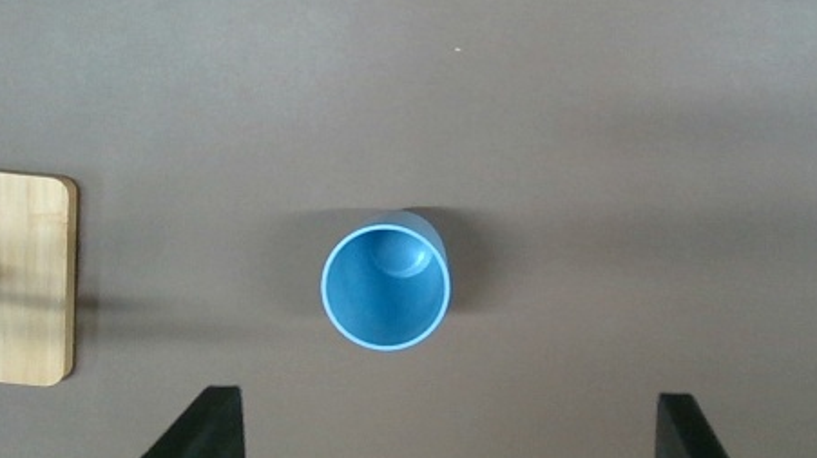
would 30 centimeters of forward travel leave the gripper short of the small blue plastic cup @ column 386, row 285
Reply YES or NO.
YES

What's the left-right separation from the fingertips to the small blue plastic cup @ column 386, row 285? Answer in centimetres. Leave out the unit. Use signs: + is left.
7.1

